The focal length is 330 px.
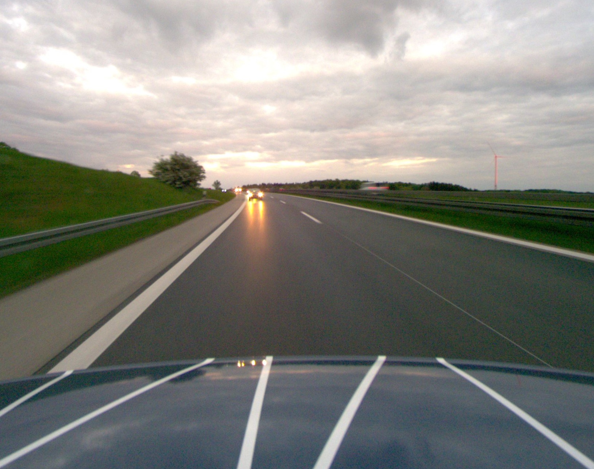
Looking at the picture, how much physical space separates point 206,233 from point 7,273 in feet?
22.3

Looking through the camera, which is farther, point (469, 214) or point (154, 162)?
point (154, 162)

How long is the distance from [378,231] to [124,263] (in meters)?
7.98

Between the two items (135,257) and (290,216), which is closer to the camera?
(135,257)

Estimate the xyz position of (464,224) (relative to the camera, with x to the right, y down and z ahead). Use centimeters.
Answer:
(580, -41, 1226)

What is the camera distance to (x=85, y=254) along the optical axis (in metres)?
7.30

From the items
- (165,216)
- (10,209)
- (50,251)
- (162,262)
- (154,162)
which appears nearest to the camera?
(50,251)

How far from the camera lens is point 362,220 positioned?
50.9ft

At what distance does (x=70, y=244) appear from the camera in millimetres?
6968

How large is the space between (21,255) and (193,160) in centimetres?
3535

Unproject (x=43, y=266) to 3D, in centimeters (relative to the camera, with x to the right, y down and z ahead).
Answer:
(-490, 61, 618)

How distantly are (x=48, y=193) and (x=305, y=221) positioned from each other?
462 inches

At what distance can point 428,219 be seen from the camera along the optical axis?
14204 mm

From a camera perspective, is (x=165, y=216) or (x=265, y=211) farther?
(x=265, y=211)

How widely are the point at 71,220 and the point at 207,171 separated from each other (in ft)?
119

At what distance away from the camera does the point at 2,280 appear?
213 inches

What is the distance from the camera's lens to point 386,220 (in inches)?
603

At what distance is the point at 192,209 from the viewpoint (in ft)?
68.7

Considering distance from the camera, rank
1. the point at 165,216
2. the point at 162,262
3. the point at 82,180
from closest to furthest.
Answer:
the point at 162,262
the point at 165,216
the point at 82,180

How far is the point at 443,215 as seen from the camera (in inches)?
586

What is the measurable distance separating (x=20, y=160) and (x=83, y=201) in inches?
191

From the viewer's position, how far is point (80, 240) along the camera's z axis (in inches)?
291

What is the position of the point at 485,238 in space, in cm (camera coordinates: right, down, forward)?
(523, 5, 990)
